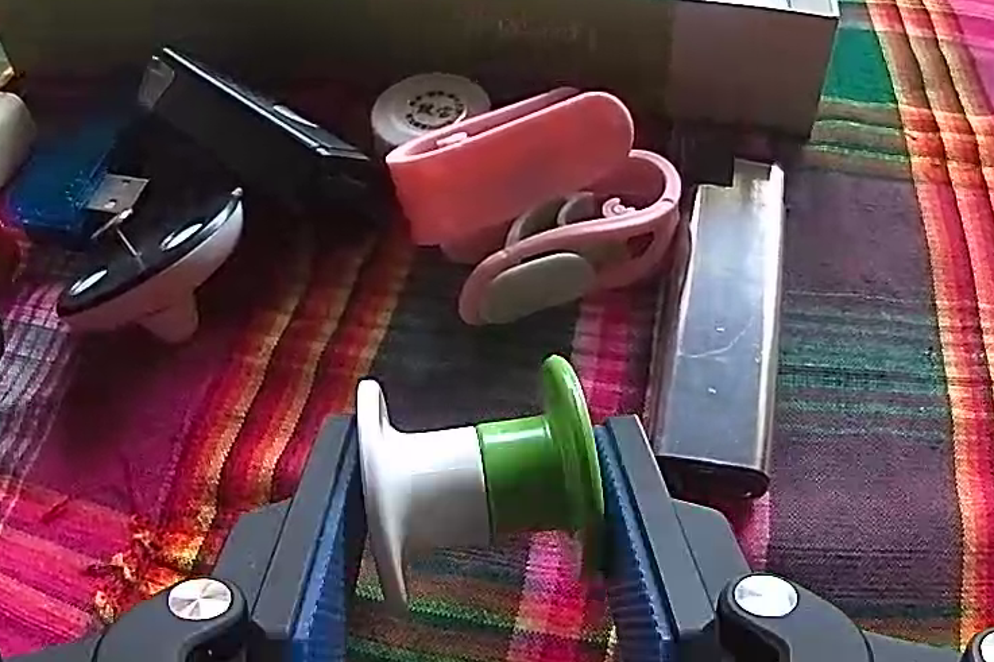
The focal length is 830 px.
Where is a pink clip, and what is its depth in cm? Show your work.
Pixel: (472, 175)
Edges: (404, 211), (633, 126)
Span in the image = √((633 − 404)² + (211 − 126)²) = 244 px
Actual span ≈ 4.9 cm
Depth = focal length × actual span / span in the image = 830 × 4.9 / 244 = 16.7 cm
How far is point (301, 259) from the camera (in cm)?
17.8
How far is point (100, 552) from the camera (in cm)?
13.3
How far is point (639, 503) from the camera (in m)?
0.091
